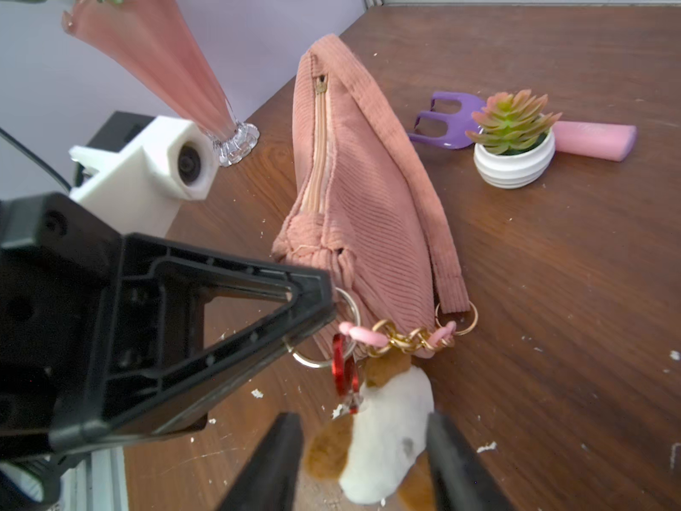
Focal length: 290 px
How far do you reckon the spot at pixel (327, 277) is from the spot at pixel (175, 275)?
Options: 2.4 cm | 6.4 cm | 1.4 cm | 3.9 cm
6.4 cm
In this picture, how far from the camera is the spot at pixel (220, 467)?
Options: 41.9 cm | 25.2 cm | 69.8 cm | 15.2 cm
25.2 cm
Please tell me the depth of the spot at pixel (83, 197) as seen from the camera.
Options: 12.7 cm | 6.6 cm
12.7 cm
